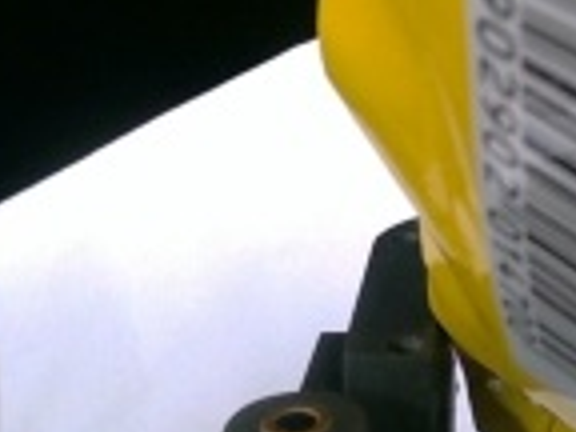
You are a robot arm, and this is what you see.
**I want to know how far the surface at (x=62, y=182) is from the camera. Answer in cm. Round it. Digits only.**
46

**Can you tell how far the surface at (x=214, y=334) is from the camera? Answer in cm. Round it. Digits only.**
33

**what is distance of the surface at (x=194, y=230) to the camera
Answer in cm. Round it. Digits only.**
38

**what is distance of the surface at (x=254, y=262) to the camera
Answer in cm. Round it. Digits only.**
34

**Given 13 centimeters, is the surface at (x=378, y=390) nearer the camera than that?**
yes

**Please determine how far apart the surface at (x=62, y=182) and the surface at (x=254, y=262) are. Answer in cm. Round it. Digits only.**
15

